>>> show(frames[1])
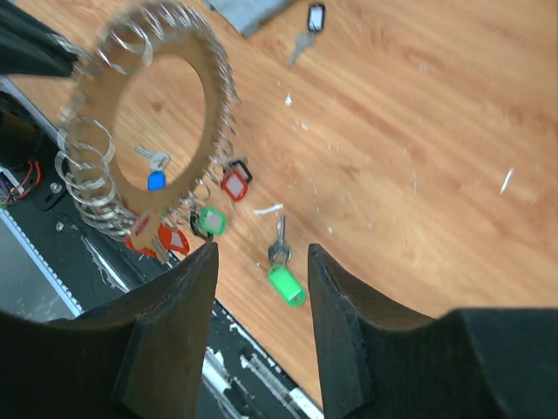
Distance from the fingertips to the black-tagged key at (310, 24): 38.1 centimetres.
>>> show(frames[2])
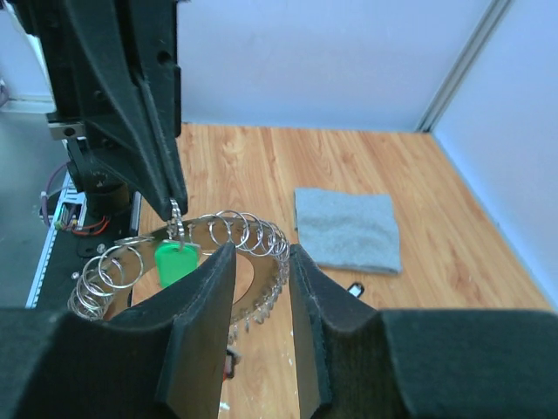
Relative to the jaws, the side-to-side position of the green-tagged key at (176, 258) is 4.6 centimetres left.
